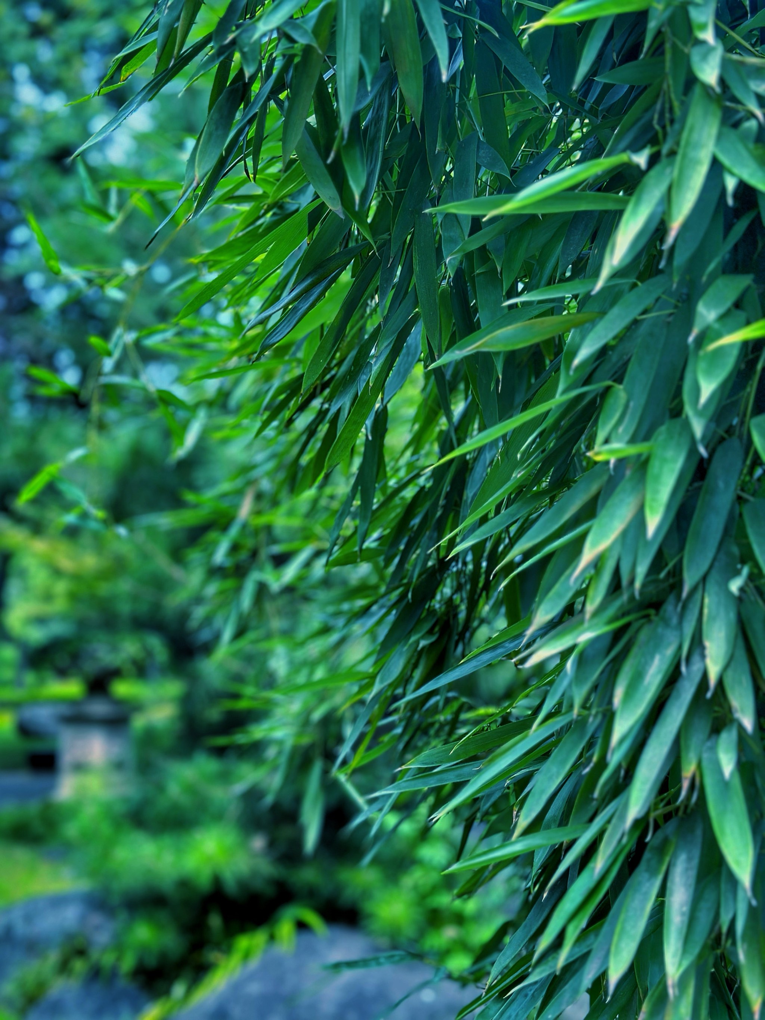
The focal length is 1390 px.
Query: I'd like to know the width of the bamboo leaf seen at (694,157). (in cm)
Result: 1.7 centimeters
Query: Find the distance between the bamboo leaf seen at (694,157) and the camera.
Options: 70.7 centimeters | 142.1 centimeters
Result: 70.7 centimeters
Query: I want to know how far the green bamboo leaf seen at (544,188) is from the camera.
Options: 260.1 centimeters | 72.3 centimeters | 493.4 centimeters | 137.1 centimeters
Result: 72.3 centimeters
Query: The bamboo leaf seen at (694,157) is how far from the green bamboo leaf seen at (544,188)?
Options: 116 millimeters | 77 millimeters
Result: 77 millimeters
